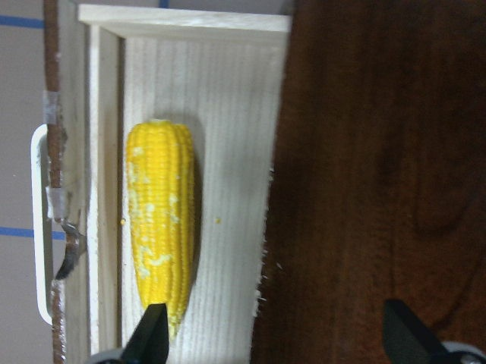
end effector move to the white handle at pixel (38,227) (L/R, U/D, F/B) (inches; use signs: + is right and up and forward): -6.9, +0.4, +4.6
